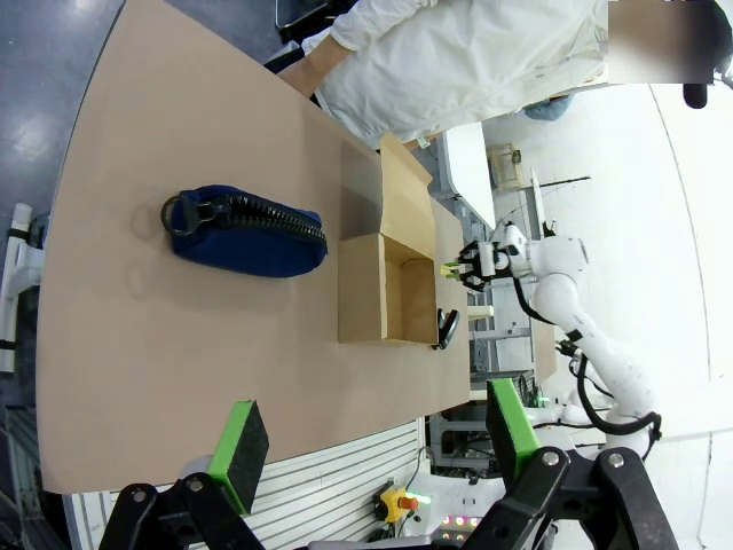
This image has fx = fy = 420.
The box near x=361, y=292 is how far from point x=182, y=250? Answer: 33.4 cm.
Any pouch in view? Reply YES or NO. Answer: YES.
